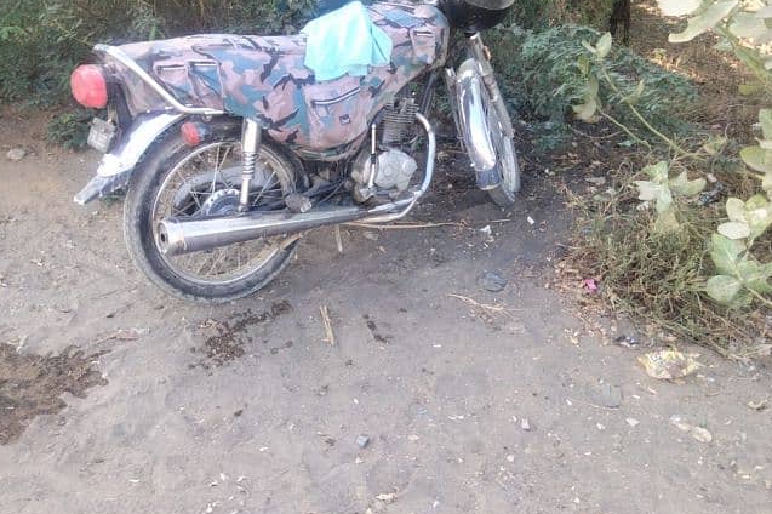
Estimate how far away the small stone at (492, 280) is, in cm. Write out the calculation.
Edge pixels: (478, 281), (506, 281)
Physical size ≈ 12.7 cm
Size in the image = 506 − 478 = 28 px
Focal length ≈ 700 px
Depth = focal length × physical size / size in the image = 700 × 12.7 / 28 = 317.5 cm
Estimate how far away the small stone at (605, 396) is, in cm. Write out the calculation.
Edge pixels: (587, 393), (622, 393)
Physical size ≈ 12.8 cm
Size in the image = 622 − 587 = 35 px
Depth = focal length × physical size / size in the image = 700 × 12.8 / 35 = 256.0 cm
